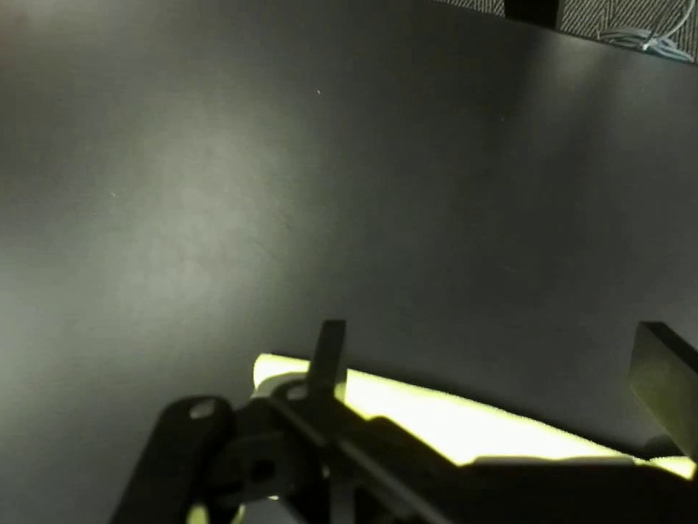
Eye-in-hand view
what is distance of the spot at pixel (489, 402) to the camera Roughly 39.9 centimetres from the viewpoint.
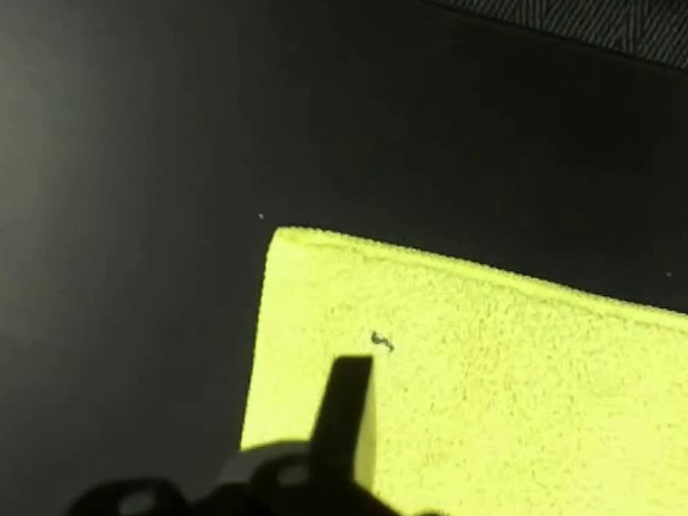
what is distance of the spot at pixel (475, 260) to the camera Roughly 31.0 centimetres from the viewpoint.
